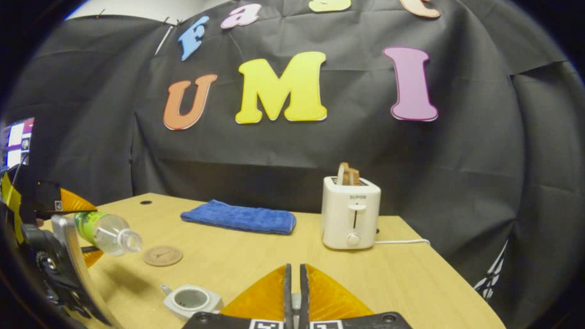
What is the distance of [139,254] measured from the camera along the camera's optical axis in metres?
0.302

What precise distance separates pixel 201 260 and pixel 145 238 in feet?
0.655

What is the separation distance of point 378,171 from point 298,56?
0.541 m

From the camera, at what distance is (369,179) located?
606 mm

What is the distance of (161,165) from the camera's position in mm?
842

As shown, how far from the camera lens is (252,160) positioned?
0.701m

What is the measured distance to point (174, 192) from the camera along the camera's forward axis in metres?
0.821

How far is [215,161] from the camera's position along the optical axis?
0.744 m

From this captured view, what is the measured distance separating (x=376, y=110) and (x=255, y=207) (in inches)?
21.86

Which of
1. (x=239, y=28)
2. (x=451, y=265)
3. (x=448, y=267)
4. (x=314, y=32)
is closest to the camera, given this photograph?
(x=448, y=267)

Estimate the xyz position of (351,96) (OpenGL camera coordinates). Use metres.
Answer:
(0.187, 0.251, -0.595)

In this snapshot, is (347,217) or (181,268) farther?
(347,217)

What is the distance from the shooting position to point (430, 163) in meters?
0.529

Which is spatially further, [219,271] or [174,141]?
[174,141]

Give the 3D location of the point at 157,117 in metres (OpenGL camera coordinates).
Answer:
(-0.702, 0.291, -0.852)

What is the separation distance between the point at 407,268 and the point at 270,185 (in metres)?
0.512

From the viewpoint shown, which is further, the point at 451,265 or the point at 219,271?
the point at 451,265

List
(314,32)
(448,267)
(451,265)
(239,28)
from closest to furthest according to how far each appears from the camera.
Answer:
1. (448,267)
2. (451,265)
3. (314,32)
4. (239,28)

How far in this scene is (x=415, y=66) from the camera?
487mm

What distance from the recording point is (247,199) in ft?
2.340

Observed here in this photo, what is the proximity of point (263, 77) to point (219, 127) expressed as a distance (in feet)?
0.900

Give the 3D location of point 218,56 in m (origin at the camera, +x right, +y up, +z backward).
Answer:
(-0.342, 0.575, -0.766)

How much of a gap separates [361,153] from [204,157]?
58.7 centimetres
